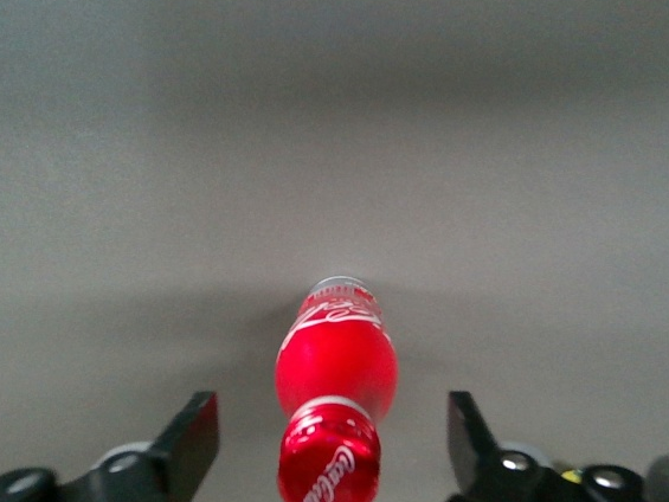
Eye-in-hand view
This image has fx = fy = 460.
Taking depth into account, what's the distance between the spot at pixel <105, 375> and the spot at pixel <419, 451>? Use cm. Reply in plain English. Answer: Roughly 20.5 cm in a straight line.
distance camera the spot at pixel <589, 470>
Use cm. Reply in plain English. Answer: The camera is 9.3 cm from the spot at pixel <589, 470>.
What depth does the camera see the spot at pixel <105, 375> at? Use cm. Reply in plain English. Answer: 29.0 cm.
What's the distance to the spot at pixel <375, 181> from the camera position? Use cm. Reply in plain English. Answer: Depth: 27.9 cm.
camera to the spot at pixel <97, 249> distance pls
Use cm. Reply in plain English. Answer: It's about 28.3 cm away.
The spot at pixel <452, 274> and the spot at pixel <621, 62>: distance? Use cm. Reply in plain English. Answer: The distance is about 16.8 cm.
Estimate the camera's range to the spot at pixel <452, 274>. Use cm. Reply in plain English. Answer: Roughly 28.4 cm.
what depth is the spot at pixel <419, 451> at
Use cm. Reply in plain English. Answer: About 29.4 cm.
